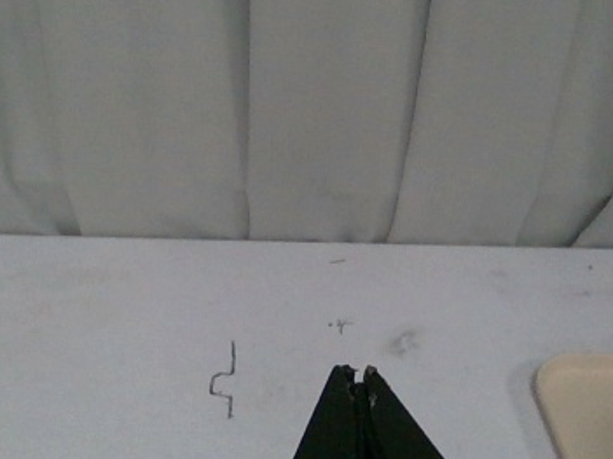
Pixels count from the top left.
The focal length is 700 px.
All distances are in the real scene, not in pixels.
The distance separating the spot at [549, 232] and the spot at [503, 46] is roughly 193 millimeters.
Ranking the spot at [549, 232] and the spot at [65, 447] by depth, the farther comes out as the spot at [549, 232].
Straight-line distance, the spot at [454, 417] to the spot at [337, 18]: 265 millimeters.
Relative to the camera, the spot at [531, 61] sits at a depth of 475 millimeters.
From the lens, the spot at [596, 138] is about 534 millimeters away.
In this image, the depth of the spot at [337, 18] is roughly 455 millimeters.
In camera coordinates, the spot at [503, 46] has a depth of 467 millimeters.
